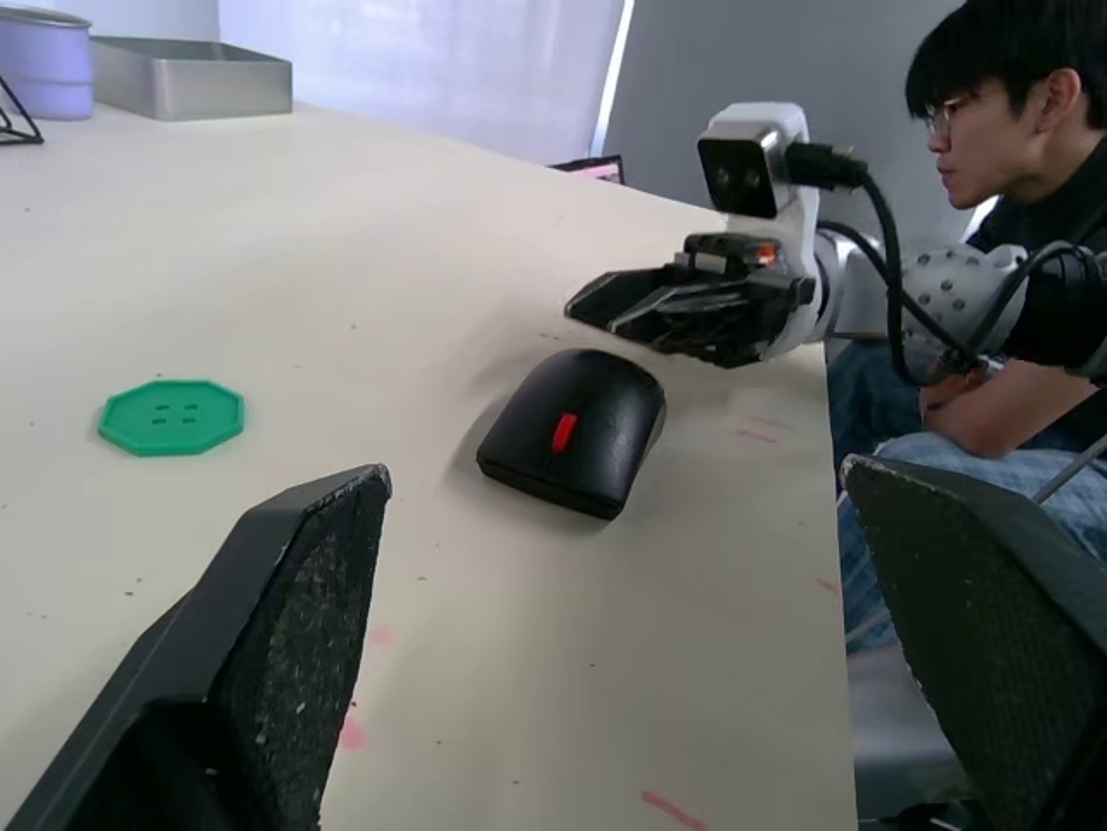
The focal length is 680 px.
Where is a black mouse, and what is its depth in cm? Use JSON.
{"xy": [571, 440], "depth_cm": 24.8}
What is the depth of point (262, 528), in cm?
7.1
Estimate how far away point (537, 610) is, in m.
0.202
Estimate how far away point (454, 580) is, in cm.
20.6
